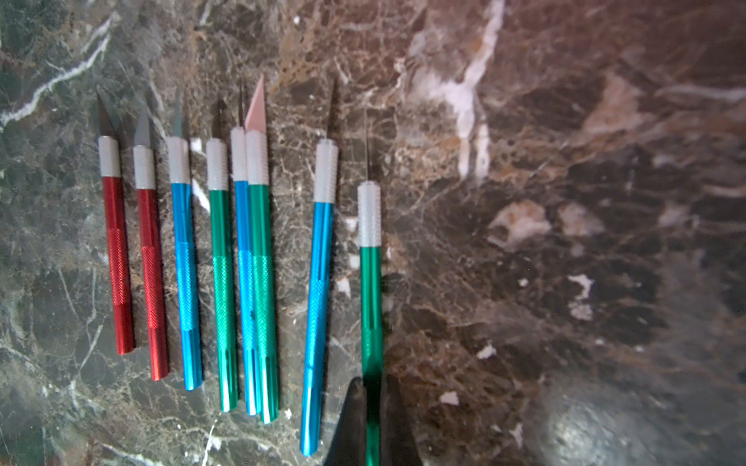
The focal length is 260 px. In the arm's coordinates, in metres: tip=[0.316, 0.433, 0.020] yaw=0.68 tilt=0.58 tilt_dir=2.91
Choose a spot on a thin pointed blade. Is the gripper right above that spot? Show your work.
Thin pointed blade: at (258, 105)
Going straight down, the gripper lands at: (375, 381)
Offset right in the picture ≈ -0.050 m
Offset up in the picture ≈ 0.103 m
Picture right, in the arm's axes = (cos(yaw), sin(yaw)) = (cos(0.68), sin(0.68)) = (0.778, 0.629)
Picture up, in the arm's axes = (-sin(yaw), cos(yaw)) = (-0.629, 0.778)
Move = offset right · picture right + offset up · picture up = -0.050 · (0.778, 0.629) + 0.103 · (-0.629, 0.778) = (-0.104, 0.049) m
Goal = tip + move = (0.316, 0.433) + (-0.104, 0.049) = (0.212, 0.482) m
Length of the move = √((-0.104)² + 0.049²) = 0.115 m
Lined up (within 0.02 m)? 0.115 ≥ 0.02, so no
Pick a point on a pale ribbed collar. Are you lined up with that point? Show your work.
Pale ribbed collar: at (325, 171)
Going straight down, the gripper lands at: (375, 381)
Offset right in the picture ≈ -0.017 m
Offset up in the picture ≈ 0.074 m
Picture right, in the arm's axes = (cos(yaw), sin(yaw)) = (cos(0.68), sin(0.68)) = (0.778, 0.629)
Picture up, in the arm's axes = (-sin(yaw), cos(yaw)) = (-0.629, 0.778)
Move = offset right · picture right + offset up · picture up = -0.017 · (0.778, 0.629) + 0.074 · (-0.629, 0.778) = (-0.060, 0.047) m
Goal = tip + move = (0.316, 0.433) + (-0.060, 0.047) = (0.256, 0.480) m
Length of the move = √((-0.060)² + 0.047²) = 0.076 m
Lined up (within 0.02 m)? 0.076 ≥ 0.02, so no
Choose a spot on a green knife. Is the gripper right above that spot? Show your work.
Green knife: at (370, 282)
Going straight down, the gripper lands at: (375, 381)
Offset right in the picture ≈ 0.000 m
Offset up in the picture ≈ 0.036 m
Picture right, in the arm's axes = (cos(yaw), sin(yaw)) = (cos(0.68), sin(0.68)) = (0.778, 0.629)
Picture up, in the arm's axes = (-sin(yaw), cos(yaw)) = (-0.629, 0.778)
Move = offset right · picture right + offset up · picture up = 0.000 · (0.778, 0.629) + 0.036 · (-0.629, 0.778) = (-0.023, 0.028) m
Goal = tip + move = (0.316, 0.433) + (-0.023, 0.028) = (0.293, 0.461) m
Length of the move = √((-0.023)² + 0.028²) = 0.036 m
Lined up (within 0.02 m)? 0.036 ≥ 0.02, so no
